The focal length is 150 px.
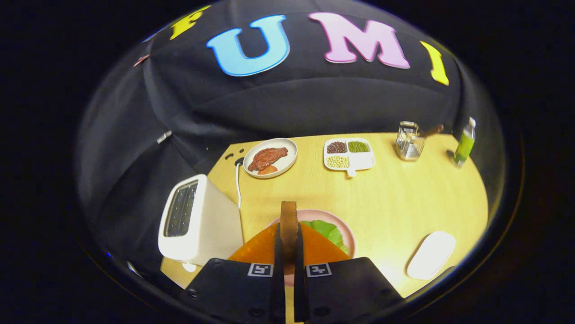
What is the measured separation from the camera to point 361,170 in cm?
38.9

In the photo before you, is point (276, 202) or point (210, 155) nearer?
point (276, 202)

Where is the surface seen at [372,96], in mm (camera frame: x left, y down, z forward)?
(-298, -304, 422)

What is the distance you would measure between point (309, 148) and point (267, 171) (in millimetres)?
181

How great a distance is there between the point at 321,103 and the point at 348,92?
11.3 centimetres

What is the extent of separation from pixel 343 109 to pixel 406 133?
0.845 feet

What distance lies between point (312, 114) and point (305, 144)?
13.7 cm

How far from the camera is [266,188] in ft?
1.393

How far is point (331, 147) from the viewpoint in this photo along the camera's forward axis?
0.475m

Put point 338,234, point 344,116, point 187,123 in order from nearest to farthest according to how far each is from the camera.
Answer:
point 338,234 → point 344,116 → point 187,123

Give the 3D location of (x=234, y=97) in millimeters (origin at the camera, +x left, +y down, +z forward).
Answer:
(239, -332, 513)

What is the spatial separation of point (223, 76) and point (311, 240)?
2.137 feet

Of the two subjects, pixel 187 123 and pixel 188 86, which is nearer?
pixel 188 86

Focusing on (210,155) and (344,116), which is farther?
(210,155)

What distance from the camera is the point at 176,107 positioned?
53.7 centimetres

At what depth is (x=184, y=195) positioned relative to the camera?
237mm

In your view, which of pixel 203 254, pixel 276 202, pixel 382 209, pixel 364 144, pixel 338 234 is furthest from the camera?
pixel 364 144

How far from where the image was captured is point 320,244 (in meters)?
0.099

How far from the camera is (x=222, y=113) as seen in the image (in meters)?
0.578

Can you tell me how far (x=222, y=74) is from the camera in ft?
1.384

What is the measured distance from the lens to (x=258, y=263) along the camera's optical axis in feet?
0.236

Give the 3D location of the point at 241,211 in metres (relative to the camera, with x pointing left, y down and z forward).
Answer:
(0.139, 0.137, 0.375)

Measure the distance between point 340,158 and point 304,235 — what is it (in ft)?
1.146
